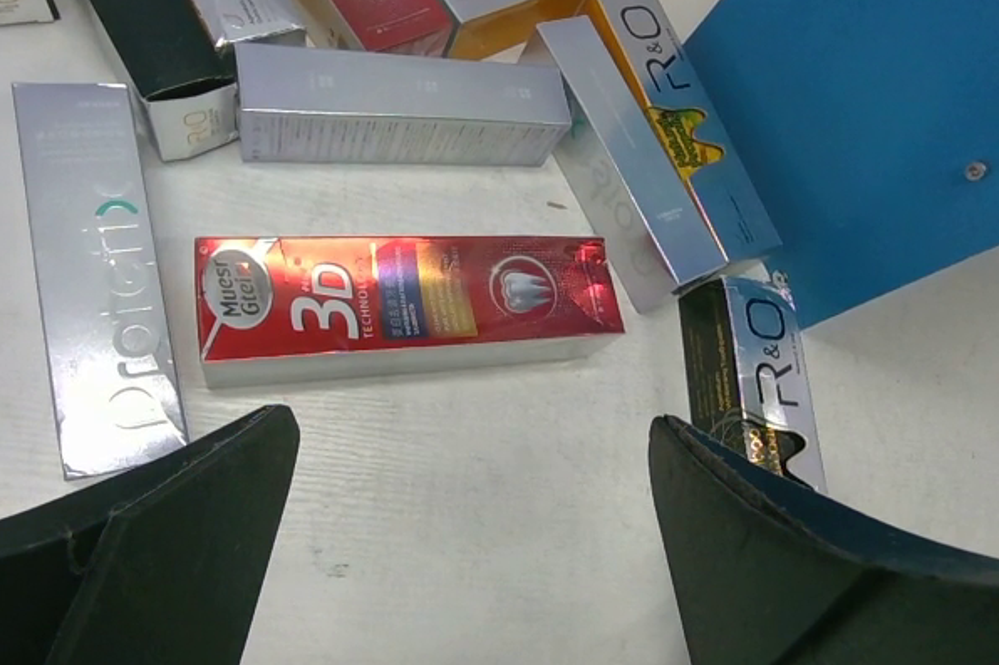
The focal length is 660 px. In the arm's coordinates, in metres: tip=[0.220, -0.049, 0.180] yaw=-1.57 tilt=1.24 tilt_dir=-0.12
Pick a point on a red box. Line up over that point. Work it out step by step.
Red box: pixel (292, 309)
Spot straight below the gripper: (364, 503)
Offset right in the image ≈ -0.042 m
Offset up in the image ≈ 0.074 m
Image right, in the arm's axes = (cos(yaw), sin(yaw)) = (cos(-1.57), sin(-1.57)) = (0.001, -1.000)
Image up, in the arm's axes = (-sin(yaw), cos(yaw)) = (1.000, 0.001)
Move = offset right × image right + offset up × image up = -0.042 × (0.001, -1.000) + 0.074 × (1.000, 0.001) = (0.074, 0.042) m
New position = tip + move = (0.220, -0.049) + (0.074, 0.042) = (0.294, -0.007) m
Length of the move = √(0.074² + 0.042²) = 0.085 m
Lined up to begin with (within 0.02 m)? 0.085 ≥ 0.02, so no
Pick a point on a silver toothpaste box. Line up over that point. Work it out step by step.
Silver toothpaste box: pixel (114, 384)
Spot straight below the gripper: (364, 503)
Offset right in the image ≈ -0.103 m
Offset up in the image ≈ 0.035 m
Image right, in the arm's axes = (cos(yaw), sin(yaw)) = (cos(-1.57), sin(-1.57)) = (0.001, -1.000)
Image up, in the arm's axes = (-sin(yaw), cos(yaw)) = (1.000, 0.001)
Move = offset right × image right + offset up × image up = -0.103 × (0.001, -1.000) + 0.035 × (1.000, 0.001) = (0.035, 0.103) m
New position = tip + move = (0.220, -0.049) + (0.035, 0.103) = (0.255, 0.054) m
Length of the move = √(0.035² + 0.103²) = 0.109 m
Lined up to begin with (within 0.02 m)? 0.109 ≥ 0.02, so no
